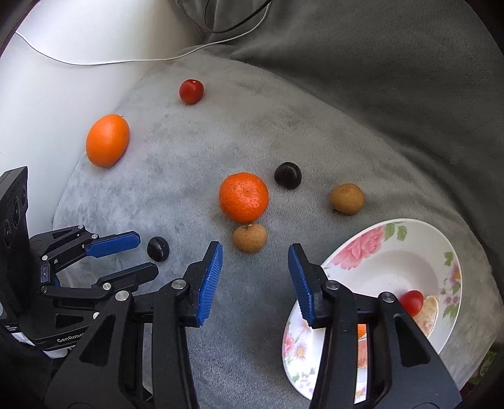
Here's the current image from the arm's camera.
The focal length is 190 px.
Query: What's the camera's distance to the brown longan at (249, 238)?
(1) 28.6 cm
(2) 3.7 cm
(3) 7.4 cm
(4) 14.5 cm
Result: 4
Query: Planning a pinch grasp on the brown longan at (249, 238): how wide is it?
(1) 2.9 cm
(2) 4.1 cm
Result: 1
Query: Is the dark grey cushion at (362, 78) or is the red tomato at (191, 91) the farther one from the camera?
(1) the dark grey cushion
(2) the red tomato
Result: 2
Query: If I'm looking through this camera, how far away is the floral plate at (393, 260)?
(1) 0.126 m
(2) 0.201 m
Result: 1
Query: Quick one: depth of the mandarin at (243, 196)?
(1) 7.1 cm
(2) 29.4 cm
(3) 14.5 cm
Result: 3
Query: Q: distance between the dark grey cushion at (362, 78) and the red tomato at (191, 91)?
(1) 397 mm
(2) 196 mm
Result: 2
